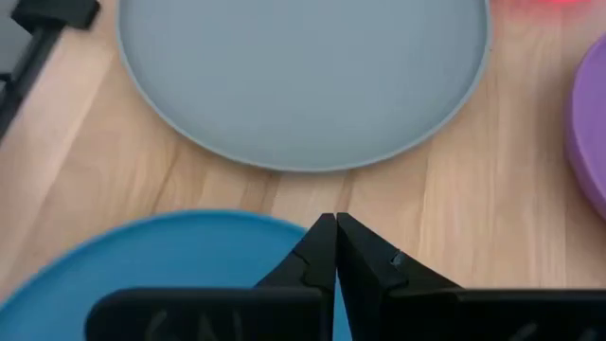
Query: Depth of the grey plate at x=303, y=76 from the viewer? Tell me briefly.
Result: The grey plate at x=303, y=76 sits about 8.3 in away.
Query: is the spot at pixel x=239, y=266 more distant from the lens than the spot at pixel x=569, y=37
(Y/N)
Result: N.
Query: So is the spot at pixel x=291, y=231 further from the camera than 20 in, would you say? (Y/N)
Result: N.
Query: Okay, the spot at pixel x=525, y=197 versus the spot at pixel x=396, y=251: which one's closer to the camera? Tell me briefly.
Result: The nearer one is the spot at pixel x=396, y=251.
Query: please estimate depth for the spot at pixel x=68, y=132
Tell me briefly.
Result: 8.0 in, roughly.
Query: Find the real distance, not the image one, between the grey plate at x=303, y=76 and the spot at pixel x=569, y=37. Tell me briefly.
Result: I'd say 8.3 in.
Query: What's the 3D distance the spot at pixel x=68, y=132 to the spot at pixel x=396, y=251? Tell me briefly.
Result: Best guess: 8.9 in.
